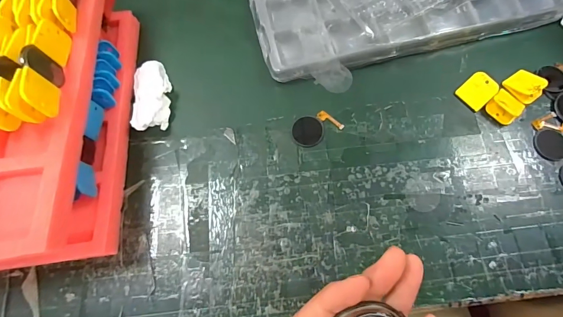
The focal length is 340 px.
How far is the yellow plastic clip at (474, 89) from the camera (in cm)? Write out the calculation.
Endpoints: (490, 77), (464, 103)
Physical size ≈ 5.0 cm
Size in the image = √((490 - 464)² + (103 - 77)²) = 37 px
Depth = focal length × physical size / size in the image = 340 × 5.0 / 37 = 45.9 cm
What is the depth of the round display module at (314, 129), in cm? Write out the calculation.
Endpoints: (294, 140), (333, 117)
Physical size ≈ 5.9 cm
Size in the image = √((333 - 294)² + (140 - 117)²) = 45 px
Depth = focal length × physical size / size in the image = 340 × 5.9 / 45 = 44.6 cm
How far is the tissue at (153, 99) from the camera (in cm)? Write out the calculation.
Endpoints: (151, 60), (145, 130)
Physical size ≈ 9.2 cm
Size in the image = √((151 - 145)² + (130 - 60)²) = 70 px
Depth = focal length × physical size / size in the image = 340 × 9.2 / 70 = 44.7 cm
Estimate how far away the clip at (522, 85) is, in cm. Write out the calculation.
Endpoints: (512, 74), (539, 96)
Physical size ≈ 4.7 cm
Size in the image = √((539 - 512)² + (96 - 74)²) = 35 px
Depth = focal length × physical size / size in the image = 340 × 4.7 / 35 = 45.7 cm
